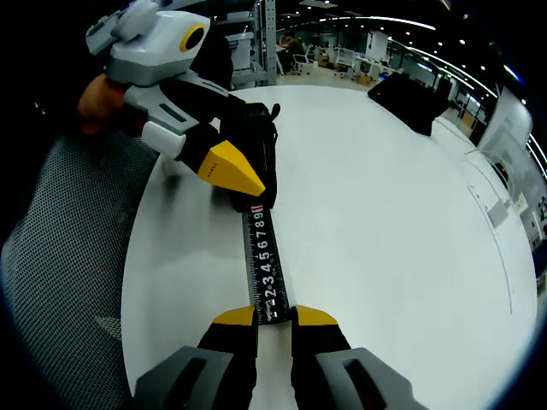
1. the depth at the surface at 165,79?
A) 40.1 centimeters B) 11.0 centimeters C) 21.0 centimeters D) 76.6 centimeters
B
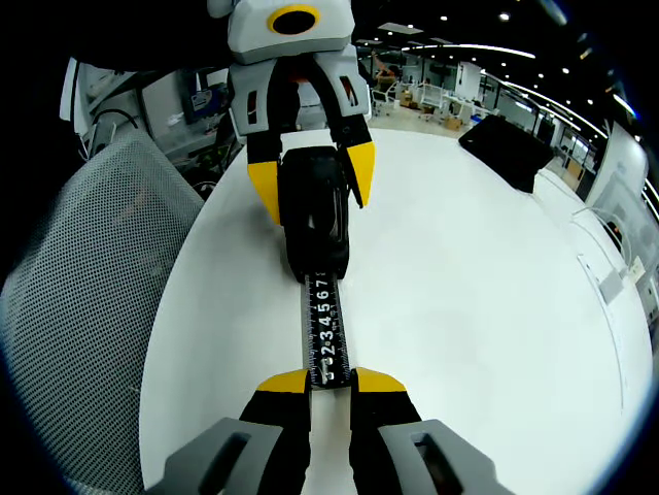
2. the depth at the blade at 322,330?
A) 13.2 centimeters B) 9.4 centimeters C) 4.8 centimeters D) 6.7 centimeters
A
